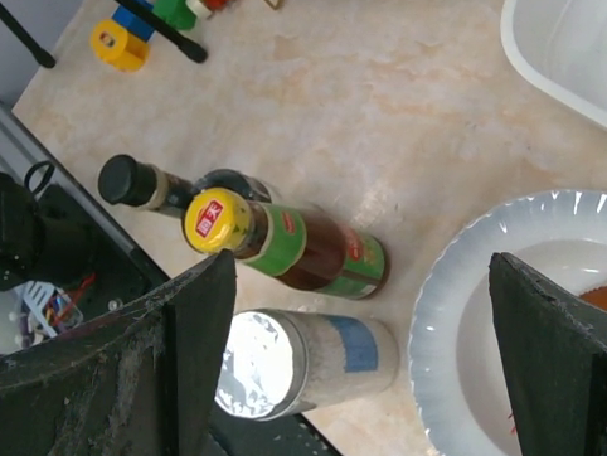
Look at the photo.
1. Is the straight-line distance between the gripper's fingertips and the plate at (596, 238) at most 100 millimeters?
Nope.
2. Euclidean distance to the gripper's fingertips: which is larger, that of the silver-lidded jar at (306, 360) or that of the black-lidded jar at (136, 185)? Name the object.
black-lidded jar
